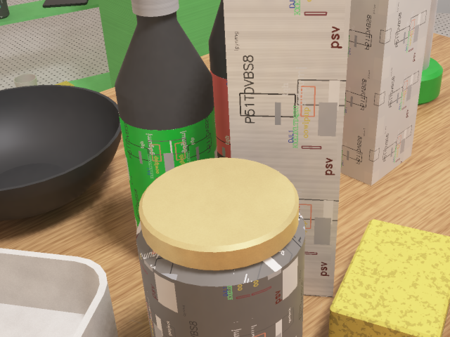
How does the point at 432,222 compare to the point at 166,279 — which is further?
the point at 432,222

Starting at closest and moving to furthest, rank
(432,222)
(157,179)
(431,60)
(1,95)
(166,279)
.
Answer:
(166,279), (157,179), (432,222), (1,95), (431,60)

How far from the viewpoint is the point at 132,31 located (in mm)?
1622

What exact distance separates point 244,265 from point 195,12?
4.184 ft

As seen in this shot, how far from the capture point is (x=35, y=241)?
519mm

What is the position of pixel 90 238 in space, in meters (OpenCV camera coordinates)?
(-0.112, 0.058, 0.519)

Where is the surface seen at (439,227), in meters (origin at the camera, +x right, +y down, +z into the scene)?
(0.176, 0.048, 0.510)

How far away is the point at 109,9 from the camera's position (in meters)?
1.674

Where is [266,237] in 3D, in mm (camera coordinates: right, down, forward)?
(19, 33, 293)

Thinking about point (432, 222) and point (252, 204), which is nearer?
point (252, 204)

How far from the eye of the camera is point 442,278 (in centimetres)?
40.2

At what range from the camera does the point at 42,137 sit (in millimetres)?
636

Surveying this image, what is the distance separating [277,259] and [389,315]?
11.4cm

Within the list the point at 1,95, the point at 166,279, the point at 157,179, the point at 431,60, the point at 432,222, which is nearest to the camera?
the point at 166,279

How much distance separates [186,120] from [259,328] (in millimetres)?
155

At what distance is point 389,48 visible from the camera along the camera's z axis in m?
0.499

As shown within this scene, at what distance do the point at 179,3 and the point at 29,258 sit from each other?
112.6 centimetres

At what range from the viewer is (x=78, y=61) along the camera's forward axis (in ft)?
8.264

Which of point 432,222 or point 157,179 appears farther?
point 432,222

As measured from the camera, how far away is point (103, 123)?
61.0 centimetres

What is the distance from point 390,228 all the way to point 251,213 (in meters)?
0.177

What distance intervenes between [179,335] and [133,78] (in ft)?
0.562

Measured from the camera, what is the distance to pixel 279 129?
380 millimetres
